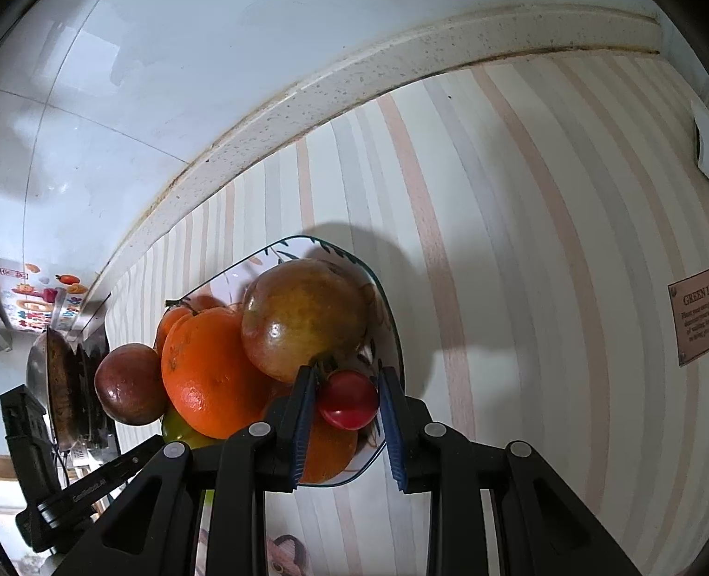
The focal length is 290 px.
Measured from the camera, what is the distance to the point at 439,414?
147mm

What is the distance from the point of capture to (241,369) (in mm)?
141

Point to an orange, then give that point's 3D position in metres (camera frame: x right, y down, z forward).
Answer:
(209, 372), at (-0.076, 0.044, 0.133)

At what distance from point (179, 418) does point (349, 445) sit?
13.7cm

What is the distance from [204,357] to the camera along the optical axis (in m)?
0.14

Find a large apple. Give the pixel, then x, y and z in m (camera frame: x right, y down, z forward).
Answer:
[304,325], at (-0.021, 0.016, 0.121)

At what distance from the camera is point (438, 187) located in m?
0.17

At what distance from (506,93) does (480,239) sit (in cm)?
12.5

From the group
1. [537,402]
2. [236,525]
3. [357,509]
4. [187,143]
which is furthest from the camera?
[187,143]

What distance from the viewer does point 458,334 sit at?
15.1 cm

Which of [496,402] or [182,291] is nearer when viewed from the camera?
[496,402]

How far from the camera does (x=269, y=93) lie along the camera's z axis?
201 mm

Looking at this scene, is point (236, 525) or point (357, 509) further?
point (357, 509)

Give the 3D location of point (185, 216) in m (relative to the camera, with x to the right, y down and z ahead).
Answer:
(-0.215, -0.095, 0.315)

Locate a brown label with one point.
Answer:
[697, 311]

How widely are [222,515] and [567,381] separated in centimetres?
16.1

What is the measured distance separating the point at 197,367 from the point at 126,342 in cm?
39.0

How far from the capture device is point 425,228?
171mm

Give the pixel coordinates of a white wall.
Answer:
(162,79)

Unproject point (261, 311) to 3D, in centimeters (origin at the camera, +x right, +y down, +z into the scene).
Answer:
(-4.2, 1.1, 12.6)

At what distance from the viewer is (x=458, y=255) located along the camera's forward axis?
0.16 m
